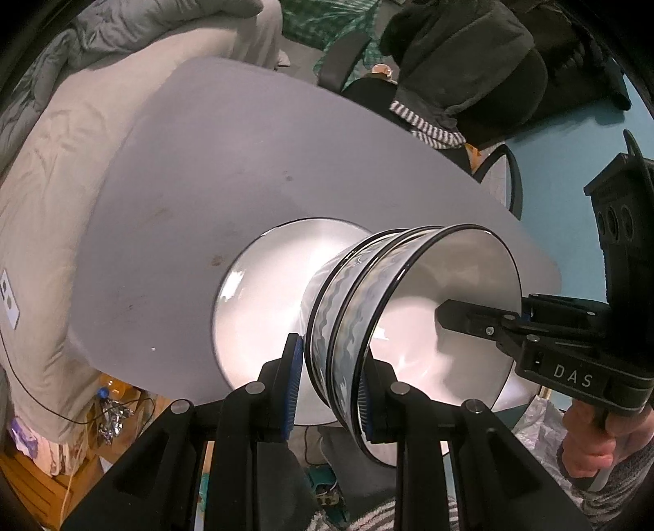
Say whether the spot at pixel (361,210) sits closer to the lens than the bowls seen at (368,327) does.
nope
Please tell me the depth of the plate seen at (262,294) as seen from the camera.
19.7cm
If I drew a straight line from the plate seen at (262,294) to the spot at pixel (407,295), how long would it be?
11.3cm
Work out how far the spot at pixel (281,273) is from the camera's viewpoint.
20.4cm
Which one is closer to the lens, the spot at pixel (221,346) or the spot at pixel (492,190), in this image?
the spot at pixel (221,346)
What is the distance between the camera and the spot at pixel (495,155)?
58.8cm
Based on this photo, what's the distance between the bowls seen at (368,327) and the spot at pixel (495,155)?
82.4cm
